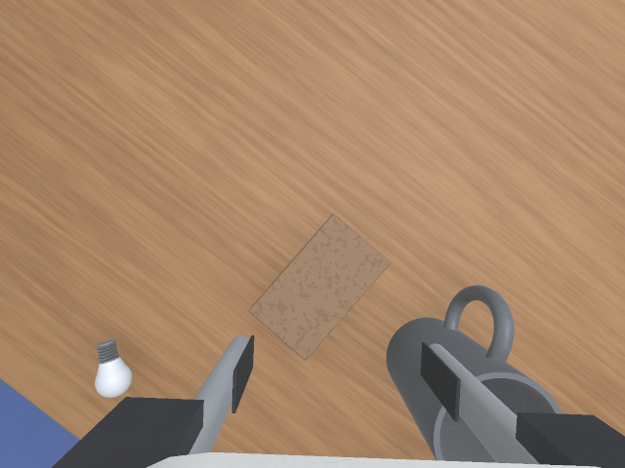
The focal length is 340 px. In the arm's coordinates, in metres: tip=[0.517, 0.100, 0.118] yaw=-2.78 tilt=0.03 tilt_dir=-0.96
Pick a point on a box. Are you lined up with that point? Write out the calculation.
Box: at (319, 287)
Spot straight below the gripper: (326, 300)
Gap right in the image ≈ -0.005 m
Gap up in the image ≈ 0.009 m
Image right, in the arm's axes = (cos(yaw), sin(yaw)) = (cos(-2.78), sin(-2.78)) = (-0.935, -0.354)
Image up, in the arm's axes = (-sin(yaw), cos(yaw)) = (0.354, -0.935)
Move = gap right · image right + gap up · image up = -0.005 · (-0.935, -0.354) + 0.009 · (0.354, -0.935) = (0.008, -0.007) m
New position = tip + move = (0.517, 0.100) + (0.008, -0.007) = (0.525, 0.093) m
Length of the move = √(0.008² + (-0.007)²) = 0.011 m
Lined up (within 0.02 m)? 0.011 < 0.02, so yes
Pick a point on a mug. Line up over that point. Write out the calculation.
Mug: at (475, 361)
Spot straight below the gripper: (326, 300)
Gap right in the image ≈ 0.078 m
Gap up in the image ≈ -0.016 m
Image right, in the arm's axes = (cos(yaw), sin(yaw)) = (cos(-2.78), sin(-2.78)) = (-0.935, -0.354)
Image up, in the arm's axes = (-sin(yaw), cos(yaw)) = (0.354, -0.935)
Move = gap right · image right + gap up · image up = 0.078 · (-0.935, -0.354) + (-0.016) · (0.354, -0.935) = (-0.079, -0.013) m
New position = tip + move = (0.517, 0.100) + (-0.079, -0.013) = (0.438, 0.087) m
Length of the move = √((-0.079)² + (-0.013)²) = 0.080 m
Lined up already (within 0.02 m)? 0.080 ≥ 0.02, so no
